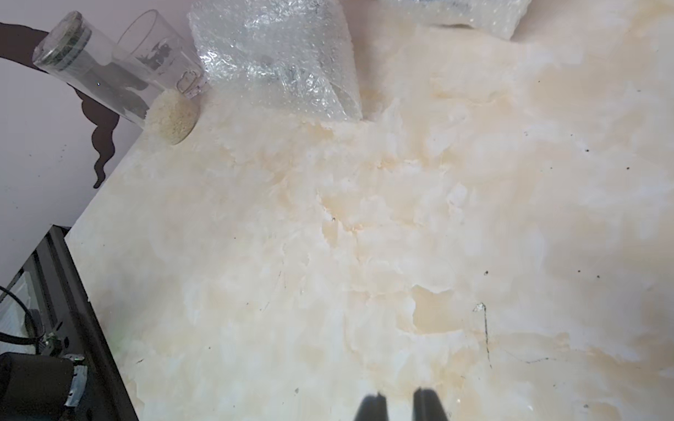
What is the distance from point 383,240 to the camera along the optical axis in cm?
29.1

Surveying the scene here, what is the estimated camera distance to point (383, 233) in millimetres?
294

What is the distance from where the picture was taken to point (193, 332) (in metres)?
0.38

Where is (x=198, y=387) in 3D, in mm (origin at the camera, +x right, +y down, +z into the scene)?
(-114, 142, 344)

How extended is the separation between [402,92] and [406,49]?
5.3 centimetres

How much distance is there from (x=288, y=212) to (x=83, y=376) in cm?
26.5

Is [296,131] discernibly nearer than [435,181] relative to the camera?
No

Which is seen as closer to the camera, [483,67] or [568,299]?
[568,299]

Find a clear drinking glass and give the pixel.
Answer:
[159, 52]

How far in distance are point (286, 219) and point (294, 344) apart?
0.11 m

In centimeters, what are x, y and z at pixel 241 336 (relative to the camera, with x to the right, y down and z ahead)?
(-7.9, 10.1, 34.0)

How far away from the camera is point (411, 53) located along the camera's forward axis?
36.3 cm

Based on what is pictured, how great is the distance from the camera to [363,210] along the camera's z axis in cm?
31.5

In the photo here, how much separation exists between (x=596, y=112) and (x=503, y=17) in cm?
10.7

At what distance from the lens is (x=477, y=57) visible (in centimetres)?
31.1

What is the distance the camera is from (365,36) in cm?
42.0

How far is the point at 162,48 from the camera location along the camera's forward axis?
0.55 meters

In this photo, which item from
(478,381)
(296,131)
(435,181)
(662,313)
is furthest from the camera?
(296,131)
